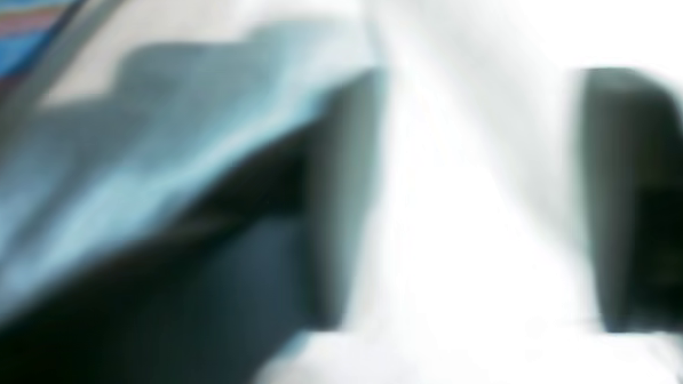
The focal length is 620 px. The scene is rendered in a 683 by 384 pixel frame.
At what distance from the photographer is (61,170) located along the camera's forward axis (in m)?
0.123

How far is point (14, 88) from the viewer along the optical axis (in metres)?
0.120

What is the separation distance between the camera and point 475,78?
17.2 centimetres

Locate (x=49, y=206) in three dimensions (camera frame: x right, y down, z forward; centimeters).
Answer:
(-4.8, 0.2, 12.3)

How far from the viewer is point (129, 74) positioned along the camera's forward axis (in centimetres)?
12.5

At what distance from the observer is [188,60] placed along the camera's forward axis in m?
0.127

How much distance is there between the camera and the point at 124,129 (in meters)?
0.125

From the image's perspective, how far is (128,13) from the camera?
0.410 feet

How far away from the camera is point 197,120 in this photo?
0.428 ft

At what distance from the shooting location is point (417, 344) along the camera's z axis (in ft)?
0.673
